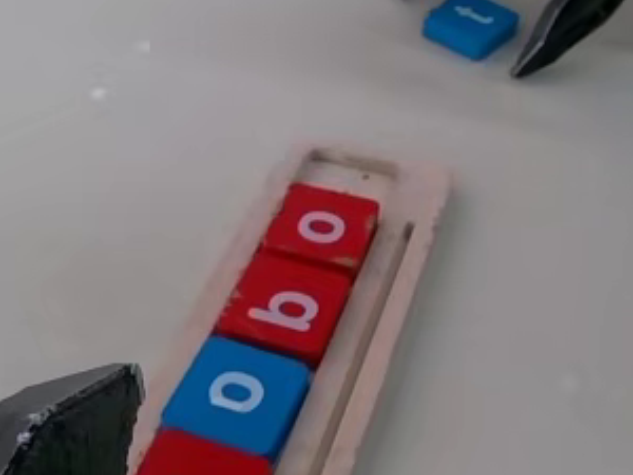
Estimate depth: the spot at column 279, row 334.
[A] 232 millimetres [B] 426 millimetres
A
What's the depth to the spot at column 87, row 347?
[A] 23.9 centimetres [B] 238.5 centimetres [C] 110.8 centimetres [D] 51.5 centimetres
A
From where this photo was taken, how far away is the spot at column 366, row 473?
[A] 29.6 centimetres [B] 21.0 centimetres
B
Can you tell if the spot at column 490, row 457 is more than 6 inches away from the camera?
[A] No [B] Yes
B
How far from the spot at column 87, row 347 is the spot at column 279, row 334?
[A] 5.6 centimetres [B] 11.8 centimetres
A
